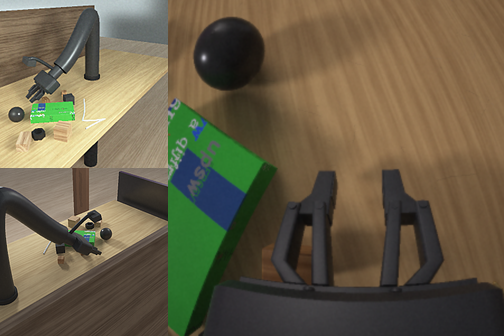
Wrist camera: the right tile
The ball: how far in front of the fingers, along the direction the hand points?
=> Something like 3.8 cm.
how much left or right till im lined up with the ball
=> 8.4 cm left to line up with the ball.
